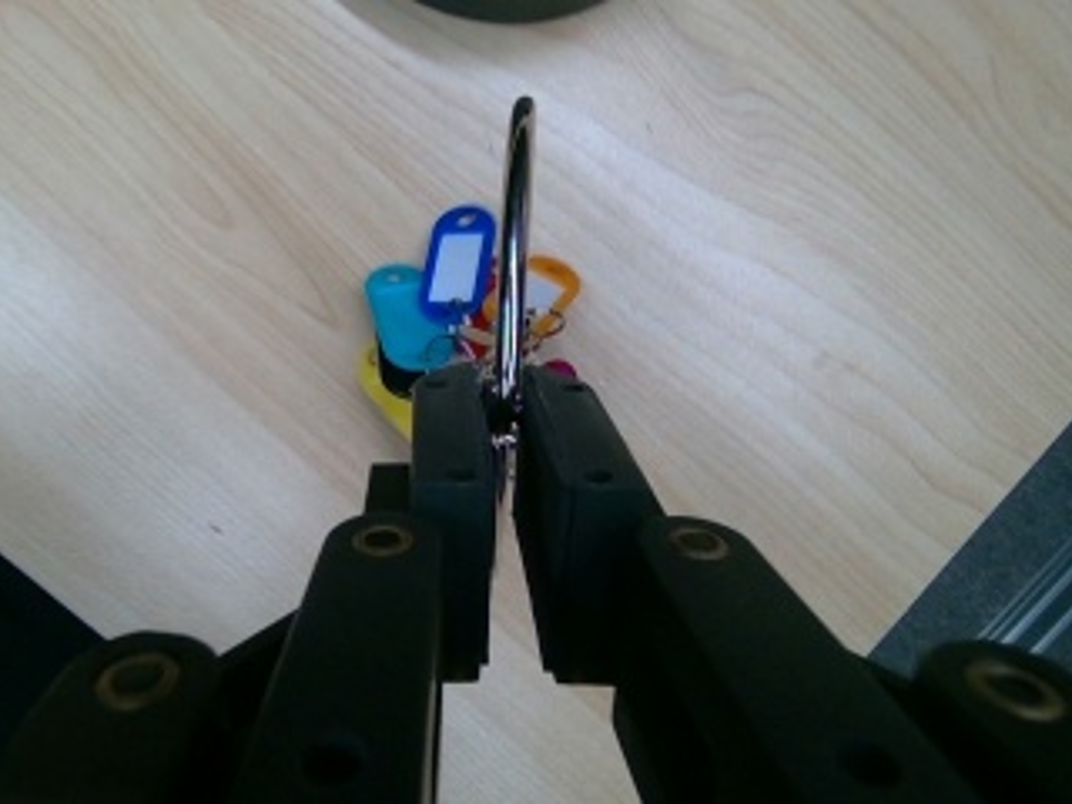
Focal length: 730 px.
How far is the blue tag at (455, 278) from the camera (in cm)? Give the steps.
Actual span ≈ 4.2 cm
Edge pixels: (447, 323), (470, 205)
Span in pixels = √((470 - 447)² + (323 - 205)²) = 120 px
Depth = focal length × actual span / span in pixels = 730 × 4.2 / 120 = 25.6 cm
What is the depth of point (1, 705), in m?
0.254
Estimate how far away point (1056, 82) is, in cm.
26.4
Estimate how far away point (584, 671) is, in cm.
8.2
